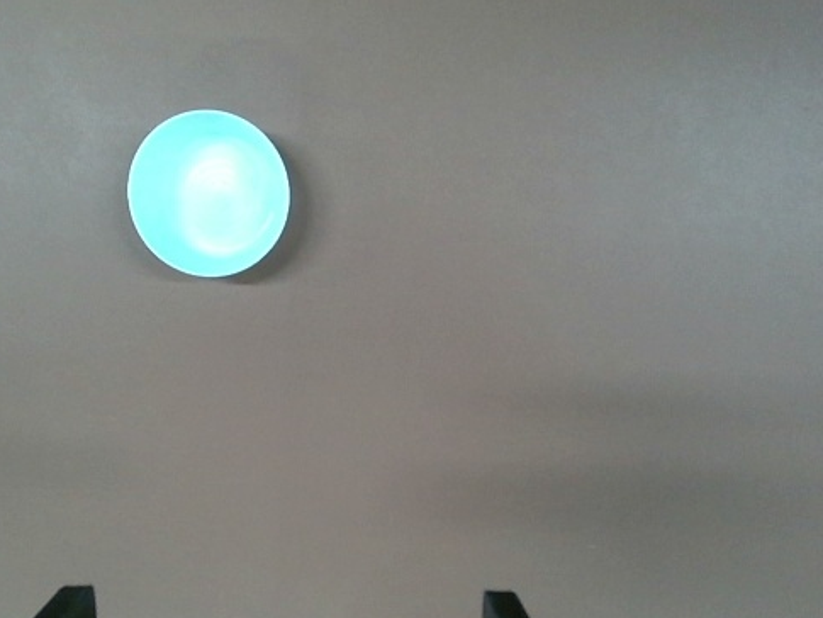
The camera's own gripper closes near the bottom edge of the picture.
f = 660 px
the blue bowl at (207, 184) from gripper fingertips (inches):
16.0
